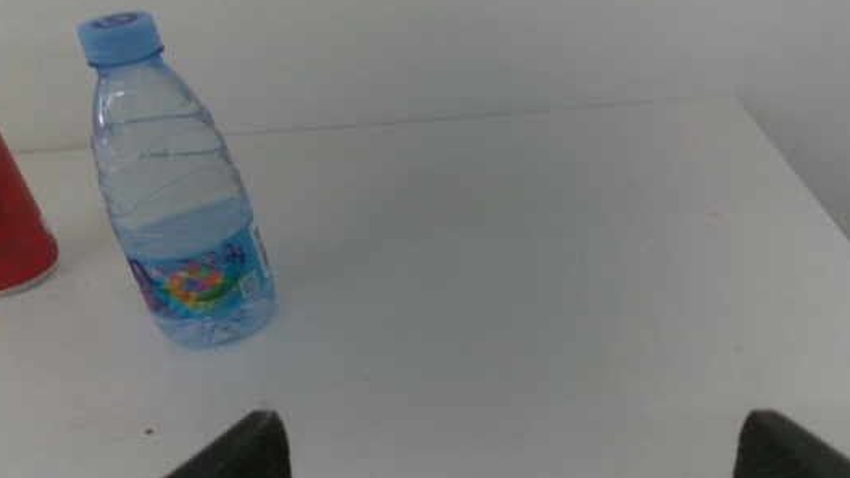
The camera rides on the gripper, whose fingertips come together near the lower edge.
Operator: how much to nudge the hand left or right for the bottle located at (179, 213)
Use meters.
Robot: 0.143 meters left or so.
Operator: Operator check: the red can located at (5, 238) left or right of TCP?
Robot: Should be left.
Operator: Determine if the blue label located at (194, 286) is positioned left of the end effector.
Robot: Yes
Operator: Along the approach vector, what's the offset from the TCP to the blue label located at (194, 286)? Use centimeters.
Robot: Something like 23.1 centimeters.
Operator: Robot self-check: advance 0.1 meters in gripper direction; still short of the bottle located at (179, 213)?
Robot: Yes
